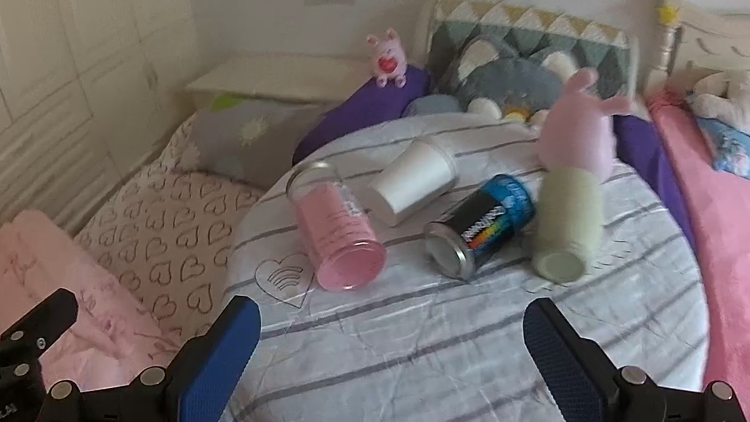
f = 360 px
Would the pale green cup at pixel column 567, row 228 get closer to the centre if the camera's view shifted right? yes
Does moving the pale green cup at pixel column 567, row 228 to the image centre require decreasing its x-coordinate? yes
